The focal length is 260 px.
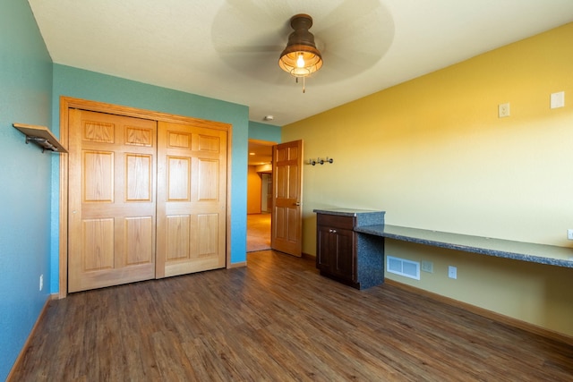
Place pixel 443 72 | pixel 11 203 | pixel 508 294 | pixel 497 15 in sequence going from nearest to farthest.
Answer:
pixel 11 203 → pixel 497 15 → pixel 508 294 → pixel 443 72

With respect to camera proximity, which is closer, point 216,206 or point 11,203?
point 11,203

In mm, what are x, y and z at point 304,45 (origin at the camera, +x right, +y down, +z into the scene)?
(139, -1107, 1965)

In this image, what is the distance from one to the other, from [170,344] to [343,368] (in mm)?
1292

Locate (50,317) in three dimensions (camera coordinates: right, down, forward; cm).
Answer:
(-215, 115, 236)

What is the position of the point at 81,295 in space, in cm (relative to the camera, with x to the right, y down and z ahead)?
(-225, 115, 285)

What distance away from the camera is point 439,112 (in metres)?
2.85

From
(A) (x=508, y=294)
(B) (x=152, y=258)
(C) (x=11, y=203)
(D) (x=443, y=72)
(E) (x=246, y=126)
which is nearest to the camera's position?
(C) (x=11, y=203)

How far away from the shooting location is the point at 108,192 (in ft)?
10.0

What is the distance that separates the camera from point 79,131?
290 centimetres

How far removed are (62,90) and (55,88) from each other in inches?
2.4

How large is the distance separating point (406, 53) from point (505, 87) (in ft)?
3.10

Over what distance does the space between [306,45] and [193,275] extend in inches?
123

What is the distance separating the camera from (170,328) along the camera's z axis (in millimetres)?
2207

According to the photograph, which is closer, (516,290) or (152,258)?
(516,290)

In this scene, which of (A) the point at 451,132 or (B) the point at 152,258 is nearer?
(A) the point at 451,132

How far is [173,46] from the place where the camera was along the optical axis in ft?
8.05

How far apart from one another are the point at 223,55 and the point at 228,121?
1.41 m

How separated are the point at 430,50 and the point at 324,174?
7.52 ft

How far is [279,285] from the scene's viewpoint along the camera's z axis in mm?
3227

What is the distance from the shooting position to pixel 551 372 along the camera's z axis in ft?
5.62

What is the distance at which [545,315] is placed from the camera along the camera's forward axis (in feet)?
7.07

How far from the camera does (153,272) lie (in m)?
3.36
